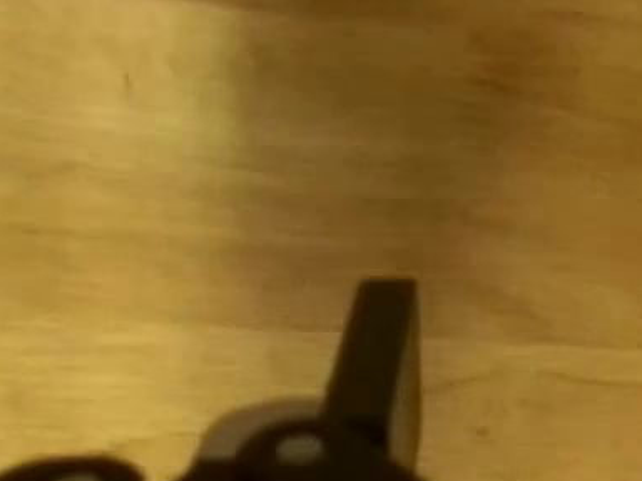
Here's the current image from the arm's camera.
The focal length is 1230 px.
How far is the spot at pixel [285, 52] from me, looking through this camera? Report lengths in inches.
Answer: Depth: 10.9 in.
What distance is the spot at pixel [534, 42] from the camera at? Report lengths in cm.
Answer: The spot at pixel [534, 42] sits about 27.5 cm away.
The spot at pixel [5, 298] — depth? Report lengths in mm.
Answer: The spot at pixel [5, 298] sits about 298 mm away.
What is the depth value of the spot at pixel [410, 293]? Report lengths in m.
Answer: It's 0.153 m away.
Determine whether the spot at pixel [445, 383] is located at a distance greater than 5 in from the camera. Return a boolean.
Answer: true
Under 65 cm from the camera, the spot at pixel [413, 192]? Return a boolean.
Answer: true
